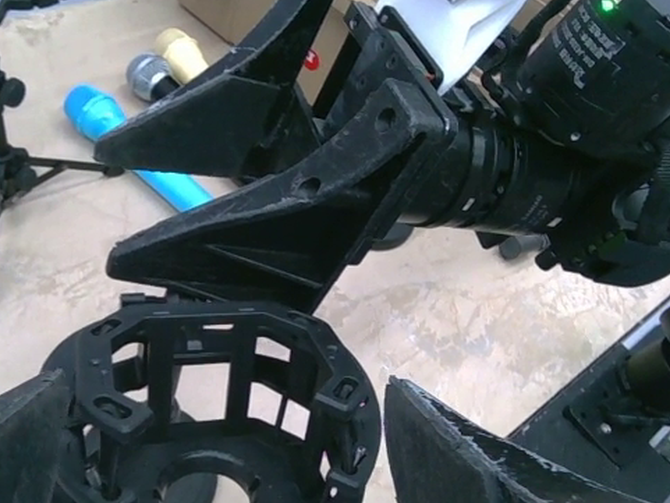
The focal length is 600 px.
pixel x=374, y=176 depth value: 19.6 centimeters
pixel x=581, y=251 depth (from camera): 30.1 centimeters
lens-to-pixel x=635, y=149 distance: 25.9 centimeters
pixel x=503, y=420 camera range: 57.4 centimeters
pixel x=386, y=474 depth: 50.4 centimeters
